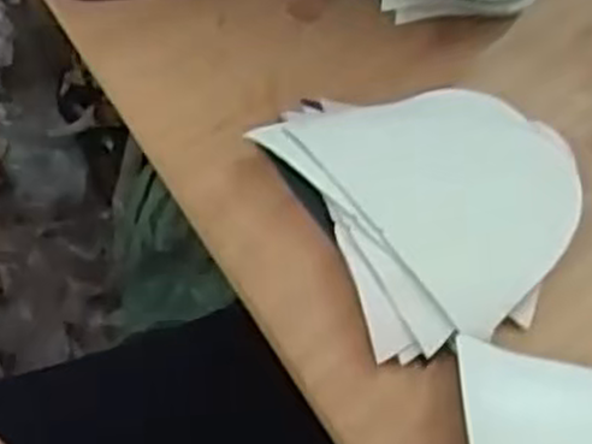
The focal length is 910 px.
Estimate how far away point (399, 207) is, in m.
0.39
